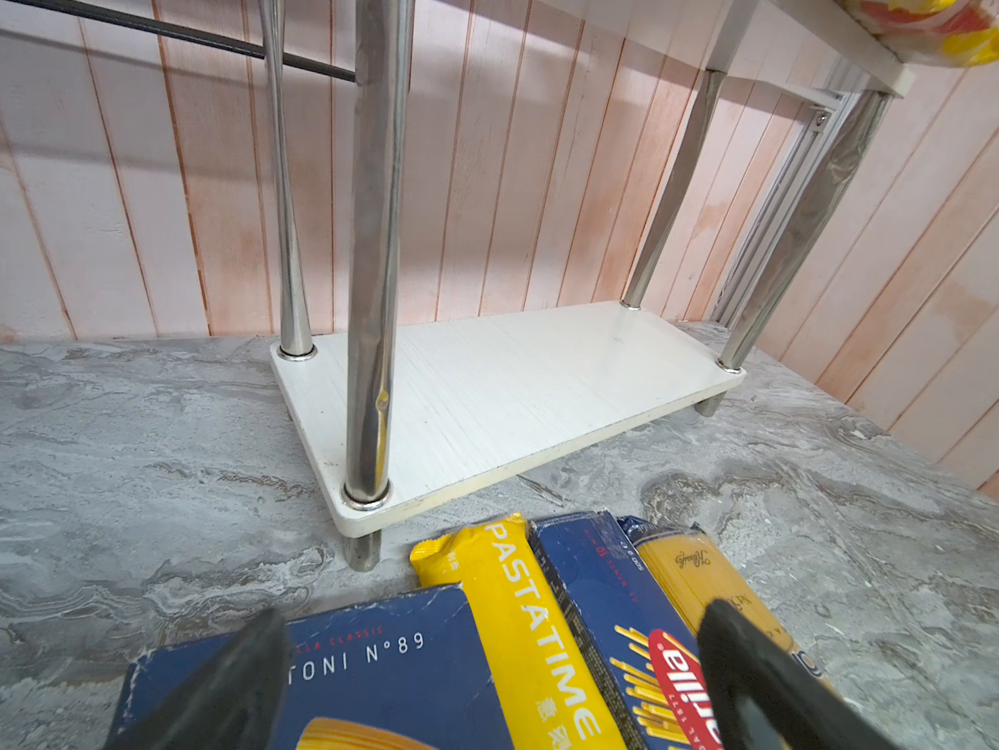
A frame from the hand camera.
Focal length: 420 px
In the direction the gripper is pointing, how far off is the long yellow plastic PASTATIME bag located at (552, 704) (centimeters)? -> 6.3 centimeters
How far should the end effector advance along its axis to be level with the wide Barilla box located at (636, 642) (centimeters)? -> 9.6 centimeters
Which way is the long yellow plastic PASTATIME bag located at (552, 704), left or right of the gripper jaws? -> right
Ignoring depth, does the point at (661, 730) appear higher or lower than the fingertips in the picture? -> lower
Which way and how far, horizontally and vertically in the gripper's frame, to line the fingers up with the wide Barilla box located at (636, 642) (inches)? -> right by 3.4 inches, down by 5.8 inches
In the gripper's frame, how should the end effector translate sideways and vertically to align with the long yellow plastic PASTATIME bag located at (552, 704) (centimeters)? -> right by 3.2 centimeters, down by 14.5 centimeters
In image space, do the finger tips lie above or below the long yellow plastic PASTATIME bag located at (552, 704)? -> above
